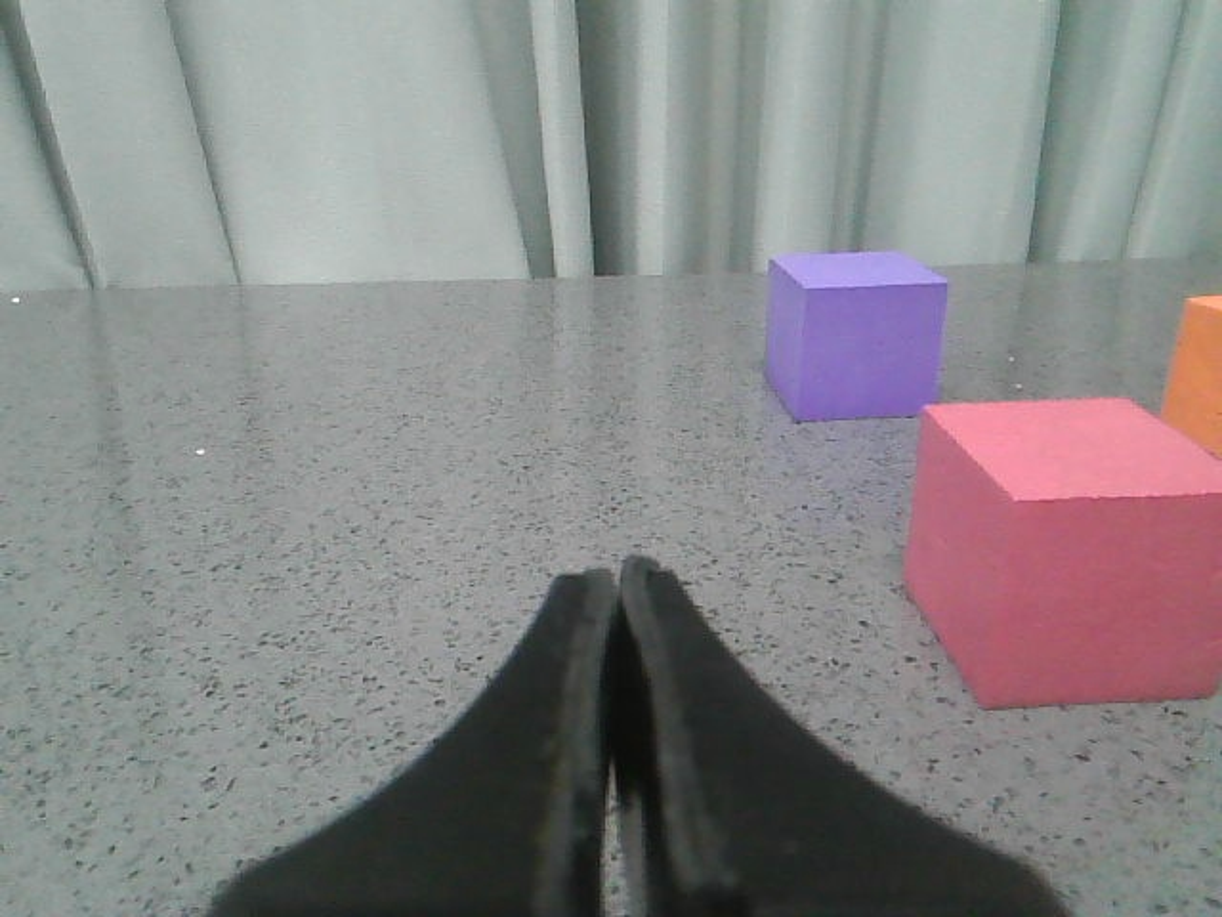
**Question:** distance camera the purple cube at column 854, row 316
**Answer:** 386 mm

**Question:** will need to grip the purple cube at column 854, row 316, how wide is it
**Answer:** 77 mm

